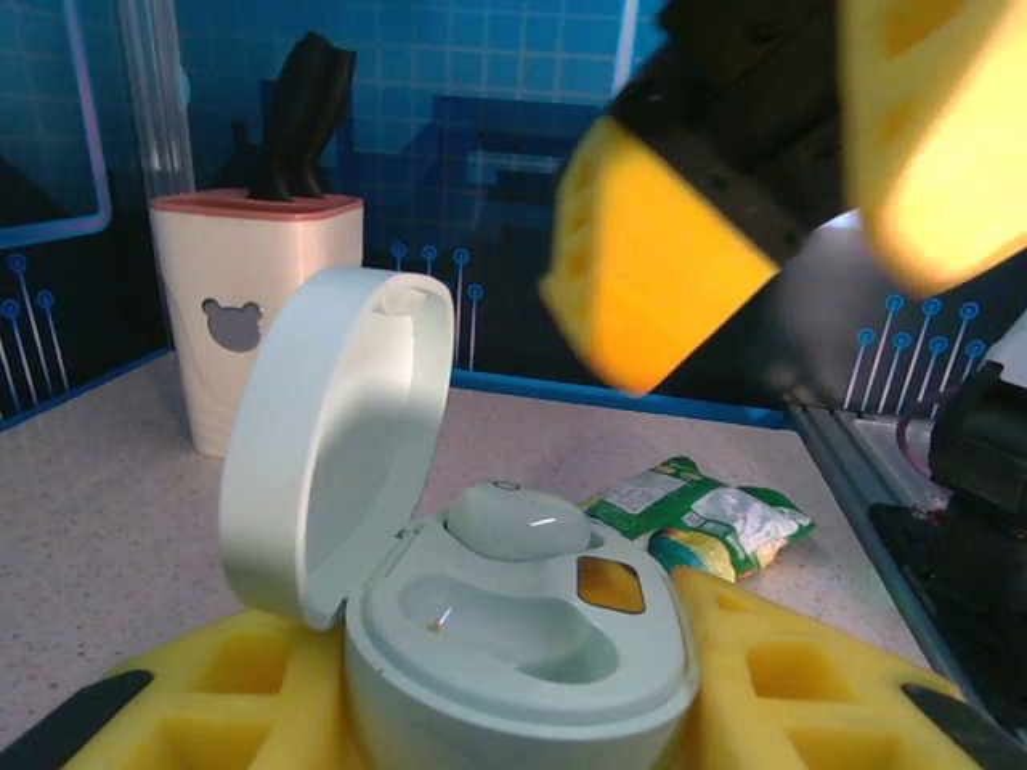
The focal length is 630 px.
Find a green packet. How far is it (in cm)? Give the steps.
Location: (726, 530)
Endpoints: (610, 488), (777, 551)
Apparent size = √((777 − 610)² + (551 − 488)²) = 178 px
Physical size ≈ 12.1 cm
Distance from the camera = focal length × physical size ÷ apparent size = 630 × 12.1 ÷ 178 = 42.8 cm
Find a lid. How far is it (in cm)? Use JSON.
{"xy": [318, 360], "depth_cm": 5.5}
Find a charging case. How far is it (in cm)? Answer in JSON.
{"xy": [554, 661], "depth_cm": 6.6}
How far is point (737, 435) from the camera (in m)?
0.619
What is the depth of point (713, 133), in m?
0.156
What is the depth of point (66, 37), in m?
0.583
